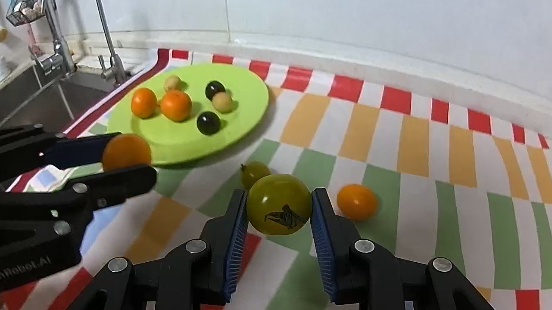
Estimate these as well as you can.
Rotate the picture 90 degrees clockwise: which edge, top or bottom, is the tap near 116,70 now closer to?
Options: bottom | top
top
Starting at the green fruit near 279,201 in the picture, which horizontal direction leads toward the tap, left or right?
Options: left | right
left
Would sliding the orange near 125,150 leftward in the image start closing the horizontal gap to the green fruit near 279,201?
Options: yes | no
no
